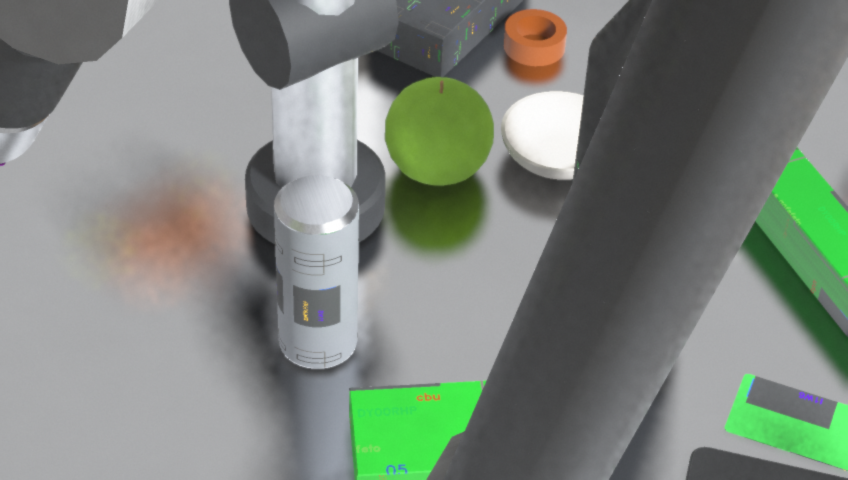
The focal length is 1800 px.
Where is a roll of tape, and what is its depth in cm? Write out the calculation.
Location: (534, 48)
Endpoints: (504, 37), (565, 37)
Size in pixels = 565 - 504 = 61 px
Real size ≈ 4.9 cm
Distance from the camera = focal length · real size / size in pixels = 1800 · 4.9 / 61 = 144.6 cm
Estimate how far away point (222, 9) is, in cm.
147.4
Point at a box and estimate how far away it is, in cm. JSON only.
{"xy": [406, 426], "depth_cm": 113.4}
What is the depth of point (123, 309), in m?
1.234
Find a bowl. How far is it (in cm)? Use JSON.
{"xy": [544, 133], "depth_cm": 137.2}
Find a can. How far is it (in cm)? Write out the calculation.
Location: (317, 270)
Endpoints: (276, 272), (357, 272)
Size in pixels = 357 - 276 = 81 px
Real size ≈ 5.2 cm
Distance from the camera = focal length · real size / size in pixels = 1800 · 5.2 / 81 = 115.6 cm
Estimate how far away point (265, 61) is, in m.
1.178
